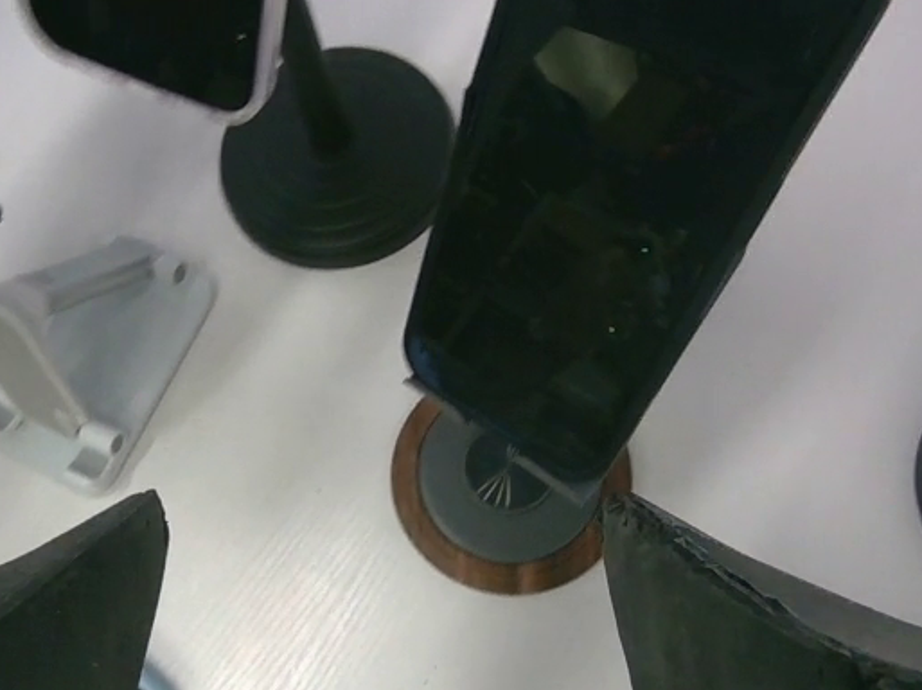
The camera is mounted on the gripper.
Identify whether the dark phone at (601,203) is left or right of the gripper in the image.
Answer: right
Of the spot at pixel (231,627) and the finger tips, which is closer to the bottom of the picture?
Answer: the spot at pixel (231,627)
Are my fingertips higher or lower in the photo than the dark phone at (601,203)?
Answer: lower
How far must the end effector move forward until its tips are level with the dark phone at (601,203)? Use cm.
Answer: 7.5 centimeters
